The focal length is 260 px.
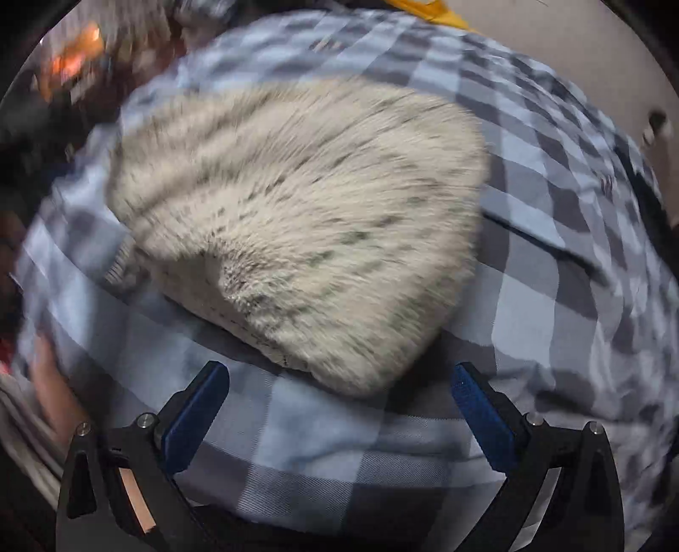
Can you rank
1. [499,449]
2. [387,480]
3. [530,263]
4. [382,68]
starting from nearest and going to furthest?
[499,449]
[387,480]
[530,263]
[382,68]

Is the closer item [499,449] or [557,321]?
[499,449]

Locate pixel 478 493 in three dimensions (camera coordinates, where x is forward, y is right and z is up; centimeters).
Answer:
(10.3, 8.1, -11.8)

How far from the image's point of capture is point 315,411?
0.395 feet

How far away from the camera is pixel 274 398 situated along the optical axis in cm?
12.2

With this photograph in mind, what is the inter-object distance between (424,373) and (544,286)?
0.366 ft

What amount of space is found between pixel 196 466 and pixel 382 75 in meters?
0.396

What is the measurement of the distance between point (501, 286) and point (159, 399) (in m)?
0.218

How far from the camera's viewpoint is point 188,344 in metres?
0.128

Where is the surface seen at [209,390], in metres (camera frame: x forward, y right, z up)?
(0.085, -0.049, -0.037)

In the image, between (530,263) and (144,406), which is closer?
(144,406)

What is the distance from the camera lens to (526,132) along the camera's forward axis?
0.209m

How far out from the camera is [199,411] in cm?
7.5

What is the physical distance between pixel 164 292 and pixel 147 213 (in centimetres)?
5.6

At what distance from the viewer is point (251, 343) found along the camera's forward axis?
12.4 centimetres

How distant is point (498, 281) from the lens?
144mm

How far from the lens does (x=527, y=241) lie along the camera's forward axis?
0.513 ft

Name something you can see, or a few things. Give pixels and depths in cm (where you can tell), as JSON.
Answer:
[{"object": "blue checked bedcover", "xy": [552, 276], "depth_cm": 14.7}, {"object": "cream knit garment", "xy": [297, 229]}]
